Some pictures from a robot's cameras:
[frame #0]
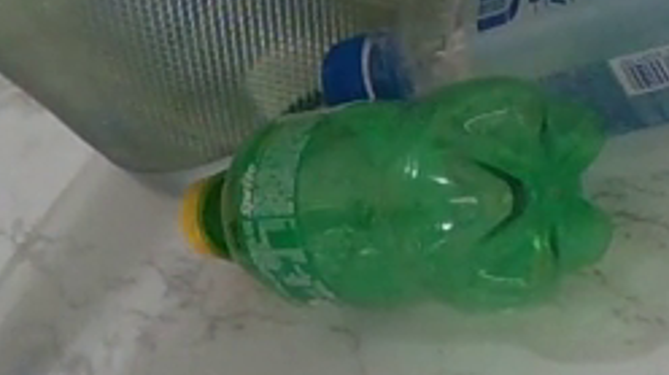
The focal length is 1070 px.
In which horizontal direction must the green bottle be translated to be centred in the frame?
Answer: left
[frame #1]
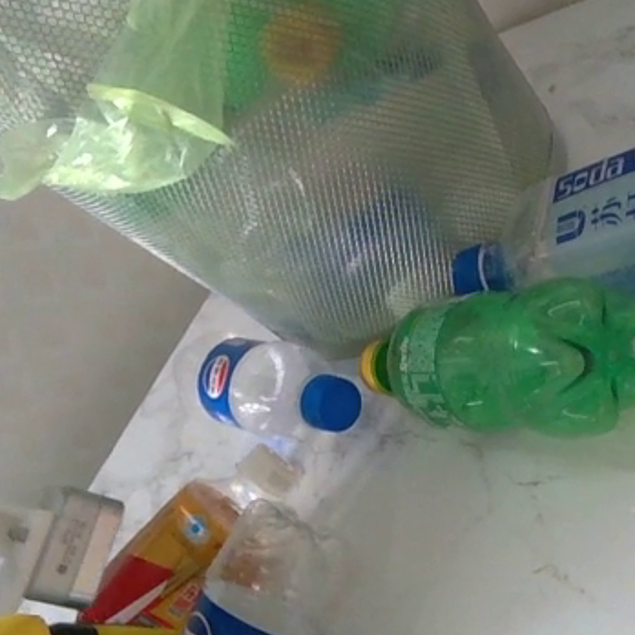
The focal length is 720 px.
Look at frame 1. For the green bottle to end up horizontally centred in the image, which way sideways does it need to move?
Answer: left
